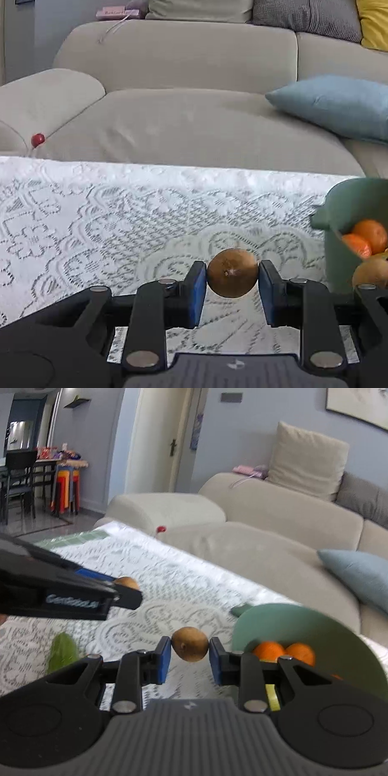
Estimate the distance that separates the brown kiwi at (232,272) and the beige sofa at (191,115).

Roughly 63.5 centimeters.

Please report the distance between the lens and pixel (186,39).

Roughly 110.7 centimeters.

Can you tell me which is farther away, the brown kiwi at (232,272) or the beige sofa at (191,115)?

The beige sofa.

